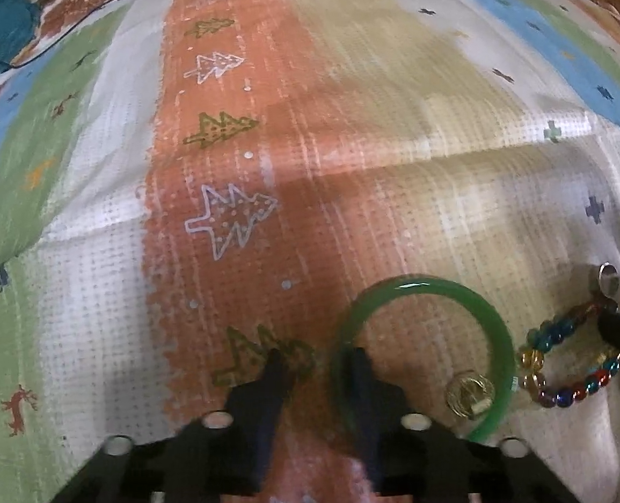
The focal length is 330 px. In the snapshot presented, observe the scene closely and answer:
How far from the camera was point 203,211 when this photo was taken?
14.4 centimetres

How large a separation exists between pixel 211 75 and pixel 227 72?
1.2cm

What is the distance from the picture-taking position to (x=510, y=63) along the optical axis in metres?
0.191

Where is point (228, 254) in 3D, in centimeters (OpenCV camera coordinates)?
(-3.4, 0.1, 13.5)

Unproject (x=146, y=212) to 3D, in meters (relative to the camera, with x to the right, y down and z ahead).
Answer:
(-0.079, -0.020, 0.145)

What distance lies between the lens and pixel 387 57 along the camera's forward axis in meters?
0.192

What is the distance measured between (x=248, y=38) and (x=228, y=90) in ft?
0.228

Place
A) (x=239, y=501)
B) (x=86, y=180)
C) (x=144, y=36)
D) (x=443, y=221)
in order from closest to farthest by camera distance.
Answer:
(x=239, y=501)
(x=443, y=221)
(x=86, y=180)
(x=144, y=36)

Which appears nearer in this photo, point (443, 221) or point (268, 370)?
point (268, 370)

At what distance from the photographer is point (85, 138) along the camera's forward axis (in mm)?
179

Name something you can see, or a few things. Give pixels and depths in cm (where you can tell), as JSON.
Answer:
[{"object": "small gold ring", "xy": [469, 392]}, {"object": "silver ring", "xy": [607, 279]}, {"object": "patterned cloth", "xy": [363, 115], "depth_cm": 16.6}, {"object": "green bangle", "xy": [497, 324]}]

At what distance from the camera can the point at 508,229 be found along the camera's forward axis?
0.436ft

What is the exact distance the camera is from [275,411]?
0.086 m

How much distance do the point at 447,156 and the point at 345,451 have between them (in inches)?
5.56

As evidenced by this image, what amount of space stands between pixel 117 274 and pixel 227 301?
5.6 cm

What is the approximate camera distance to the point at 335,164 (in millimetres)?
152

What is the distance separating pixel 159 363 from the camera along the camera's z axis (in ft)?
0.375

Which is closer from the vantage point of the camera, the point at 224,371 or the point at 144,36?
the point at 224,371
